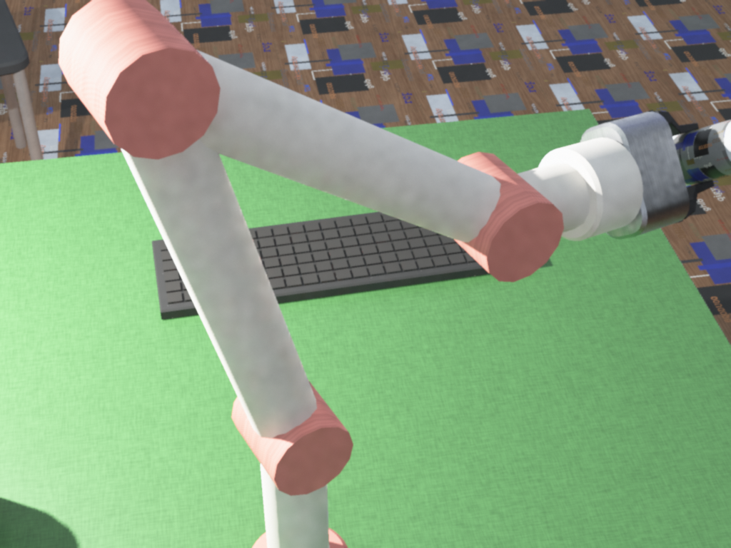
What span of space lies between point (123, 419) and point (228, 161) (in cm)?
46.3

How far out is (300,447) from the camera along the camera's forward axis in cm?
87.0

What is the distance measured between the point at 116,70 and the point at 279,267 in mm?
734

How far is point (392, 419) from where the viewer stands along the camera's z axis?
118.7 cm

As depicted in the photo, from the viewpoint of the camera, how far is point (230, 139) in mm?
690

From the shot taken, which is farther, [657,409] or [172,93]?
[657,409]

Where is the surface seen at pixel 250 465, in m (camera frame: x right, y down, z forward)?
(-0.110, 0.185, 1.141)

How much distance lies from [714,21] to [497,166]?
3095mm

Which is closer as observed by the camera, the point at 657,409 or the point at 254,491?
the point at 254,491

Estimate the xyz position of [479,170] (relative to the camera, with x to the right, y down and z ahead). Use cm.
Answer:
(8.2, -7.5, 85.3)

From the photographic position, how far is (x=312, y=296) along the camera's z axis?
132.6cm

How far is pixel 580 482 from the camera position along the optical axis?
1.125m

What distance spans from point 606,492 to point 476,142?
0.603 m

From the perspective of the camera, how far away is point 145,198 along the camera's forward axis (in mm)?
717

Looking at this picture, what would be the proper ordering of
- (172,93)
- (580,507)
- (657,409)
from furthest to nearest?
1. (657,409)
2. (580,507)
3. (172,93)

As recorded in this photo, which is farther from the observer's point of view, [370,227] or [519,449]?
[370,227]

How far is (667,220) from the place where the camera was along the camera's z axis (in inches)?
36.47

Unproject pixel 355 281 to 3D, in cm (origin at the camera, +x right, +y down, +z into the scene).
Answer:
(-1.2, 0.8, 133.2)

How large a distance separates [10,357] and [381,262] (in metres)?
0.420

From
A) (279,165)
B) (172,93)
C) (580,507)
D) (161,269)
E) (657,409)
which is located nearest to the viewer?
(172,93)

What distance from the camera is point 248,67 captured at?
347.8cm

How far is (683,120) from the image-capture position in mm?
3255

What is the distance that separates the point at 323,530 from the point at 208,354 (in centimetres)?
34.3
